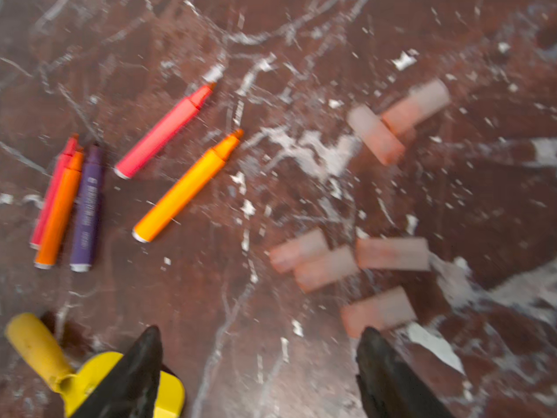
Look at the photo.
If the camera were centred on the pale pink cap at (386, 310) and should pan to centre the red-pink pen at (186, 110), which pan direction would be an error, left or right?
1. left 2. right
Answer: 2.
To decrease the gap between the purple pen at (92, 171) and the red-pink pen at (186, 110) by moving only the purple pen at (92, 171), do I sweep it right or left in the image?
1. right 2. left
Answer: 1.
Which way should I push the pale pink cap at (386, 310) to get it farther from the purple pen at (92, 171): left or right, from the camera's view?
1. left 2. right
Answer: 2.
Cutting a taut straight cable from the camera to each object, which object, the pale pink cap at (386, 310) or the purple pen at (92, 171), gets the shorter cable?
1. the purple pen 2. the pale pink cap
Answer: 2.
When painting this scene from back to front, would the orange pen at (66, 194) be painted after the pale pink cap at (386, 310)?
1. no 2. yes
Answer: 1.
